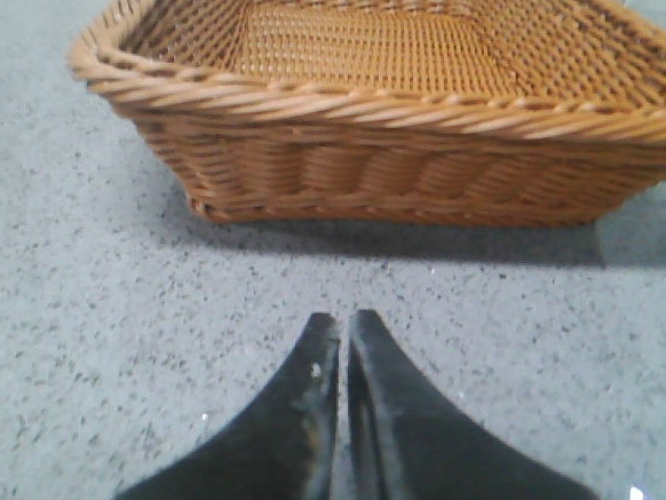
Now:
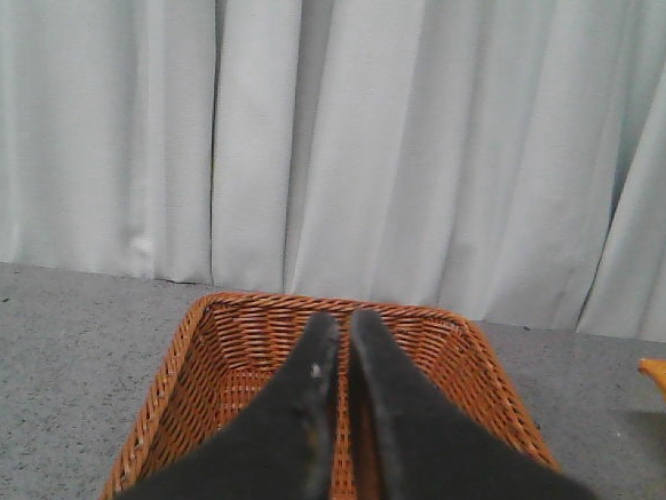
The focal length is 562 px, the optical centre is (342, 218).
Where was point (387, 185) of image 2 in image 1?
out of view
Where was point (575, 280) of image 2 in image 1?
out of view
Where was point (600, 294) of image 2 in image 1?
out of view
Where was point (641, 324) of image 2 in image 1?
out of view
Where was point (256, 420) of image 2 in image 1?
on the gripper
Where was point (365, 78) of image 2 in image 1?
out of view
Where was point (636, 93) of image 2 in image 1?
out of view
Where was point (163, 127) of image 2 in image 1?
out of view
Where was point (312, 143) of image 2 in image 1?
out of view
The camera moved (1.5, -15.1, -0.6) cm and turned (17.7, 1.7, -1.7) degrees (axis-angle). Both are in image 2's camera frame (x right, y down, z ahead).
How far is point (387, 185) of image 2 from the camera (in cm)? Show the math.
In image 1: out of view, so can't triangulate
Depth by eye ≈ 60.3 cm
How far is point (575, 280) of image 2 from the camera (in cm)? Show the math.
In image 1: out of view, so can't triangulate
Depth by eye ≈ 63.3 cm
